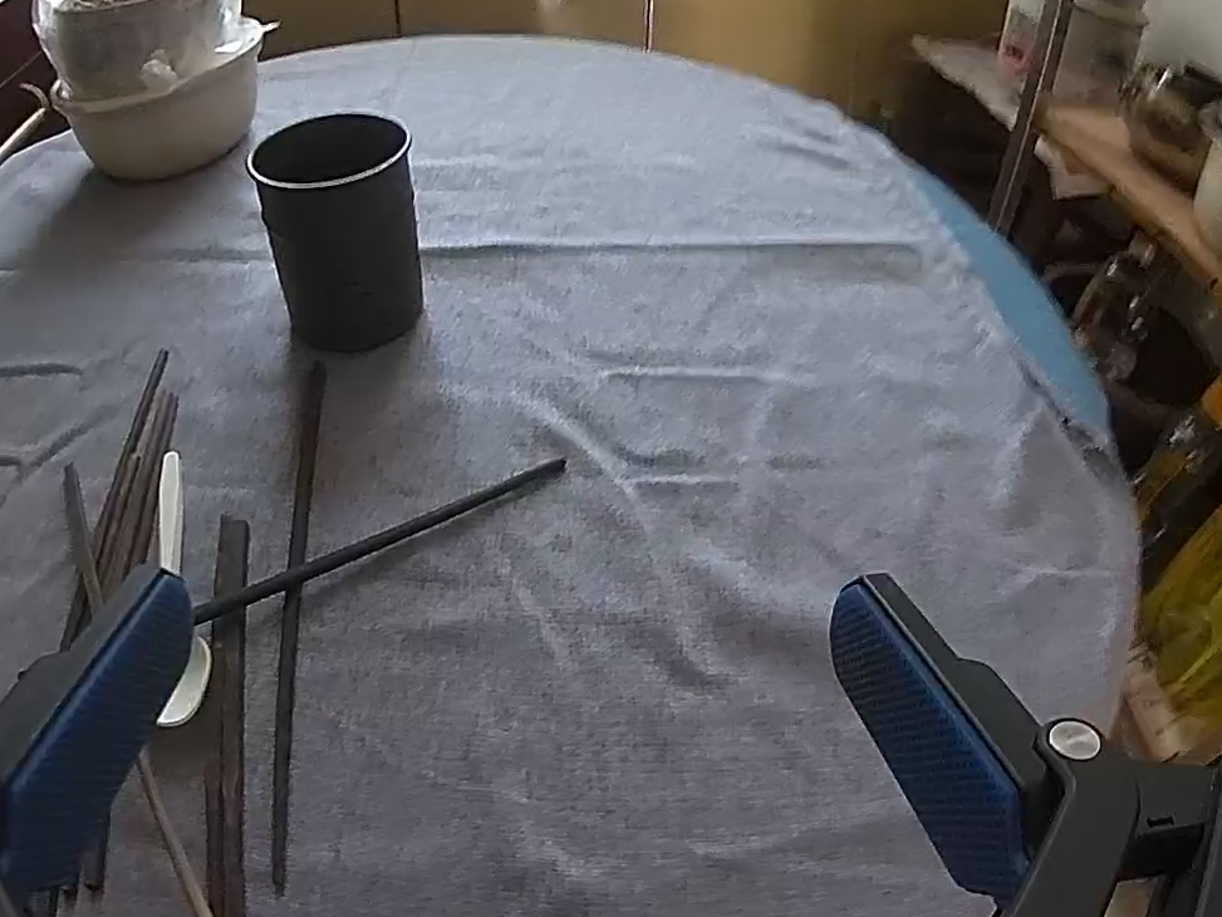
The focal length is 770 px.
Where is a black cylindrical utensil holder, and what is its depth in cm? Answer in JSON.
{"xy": [343, 241], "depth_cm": 35.8}
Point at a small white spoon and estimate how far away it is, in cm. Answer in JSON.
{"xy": [171, 510], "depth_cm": 32.1}
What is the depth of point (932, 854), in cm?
19.6
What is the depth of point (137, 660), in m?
0.09
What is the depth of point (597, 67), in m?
0.69
